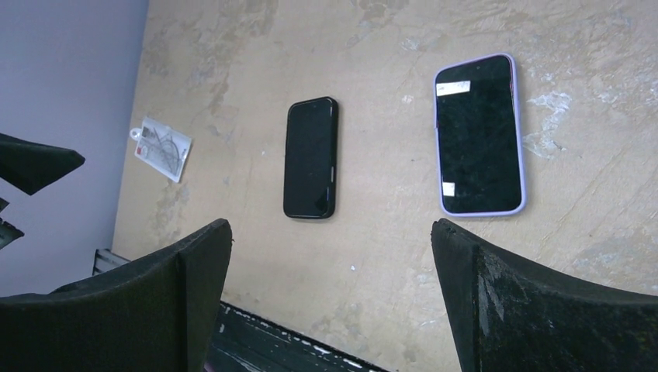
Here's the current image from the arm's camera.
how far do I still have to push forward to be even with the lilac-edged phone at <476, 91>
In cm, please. 19.1
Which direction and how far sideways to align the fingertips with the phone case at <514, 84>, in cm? right: 16.2
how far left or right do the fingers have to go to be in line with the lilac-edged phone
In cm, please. right: 13.5
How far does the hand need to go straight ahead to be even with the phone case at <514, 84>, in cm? 17.9
